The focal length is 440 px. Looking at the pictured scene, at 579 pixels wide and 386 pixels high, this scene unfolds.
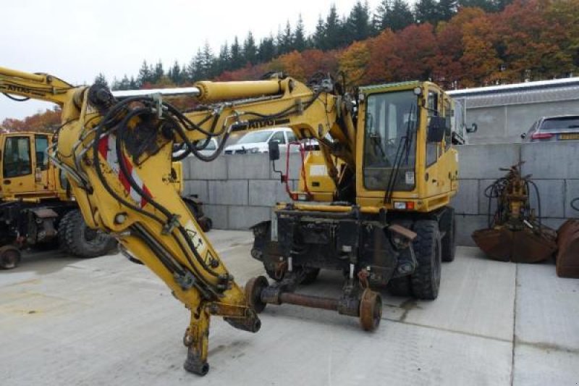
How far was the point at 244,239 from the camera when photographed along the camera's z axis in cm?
1009

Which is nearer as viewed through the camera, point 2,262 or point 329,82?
point 329,82

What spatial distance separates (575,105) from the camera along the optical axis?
14383 millimetres

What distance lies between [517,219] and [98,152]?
676cm

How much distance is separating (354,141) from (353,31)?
4972 centimetres

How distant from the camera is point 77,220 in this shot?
8570 mm

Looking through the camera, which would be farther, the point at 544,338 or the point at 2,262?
the point at 2,262

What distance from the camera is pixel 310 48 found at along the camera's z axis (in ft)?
176

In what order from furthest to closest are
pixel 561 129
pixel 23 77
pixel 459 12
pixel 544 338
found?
1. pixel 459 12
2. pixel 561 129
3. pixel 23 77
4. pixel 544 338

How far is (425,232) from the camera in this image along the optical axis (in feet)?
17.6

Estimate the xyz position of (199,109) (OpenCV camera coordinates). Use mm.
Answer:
(-795, -734, 3846)

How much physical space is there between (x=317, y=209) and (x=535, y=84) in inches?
577

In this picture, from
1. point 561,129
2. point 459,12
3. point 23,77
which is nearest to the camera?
point 23,77

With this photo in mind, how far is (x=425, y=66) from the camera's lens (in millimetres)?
33156

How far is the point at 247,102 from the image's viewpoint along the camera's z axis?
4145 mm

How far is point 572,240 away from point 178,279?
18.6 feet

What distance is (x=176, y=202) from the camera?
338 centimetres

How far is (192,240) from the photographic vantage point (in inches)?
134

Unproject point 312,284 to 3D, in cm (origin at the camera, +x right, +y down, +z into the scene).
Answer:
(33, 131, 623)

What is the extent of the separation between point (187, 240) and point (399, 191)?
3001mm

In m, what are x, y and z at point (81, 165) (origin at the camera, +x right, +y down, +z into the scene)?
(-1.38, -0.18, 2.89)

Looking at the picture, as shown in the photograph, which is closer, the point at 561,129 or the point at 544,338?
the point at 544,338

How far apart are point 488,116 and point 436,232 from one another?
482 inches
